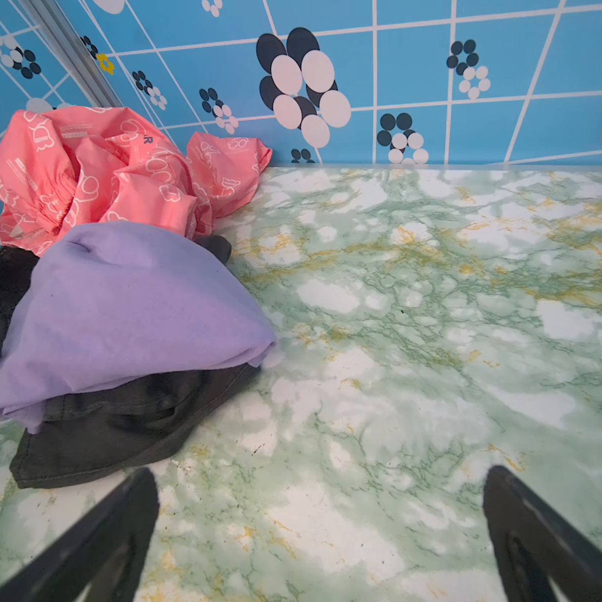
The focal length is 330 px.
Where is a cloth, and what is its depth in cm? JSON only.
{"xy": [132, 306], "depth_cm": 27.9}
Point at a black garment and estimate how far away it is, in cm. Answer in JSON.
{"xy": [122, 427], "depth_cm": 32.5}
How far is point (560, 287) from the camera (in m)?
0.340
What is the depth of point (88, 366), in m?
0.274
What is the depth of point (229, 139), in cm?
66.2
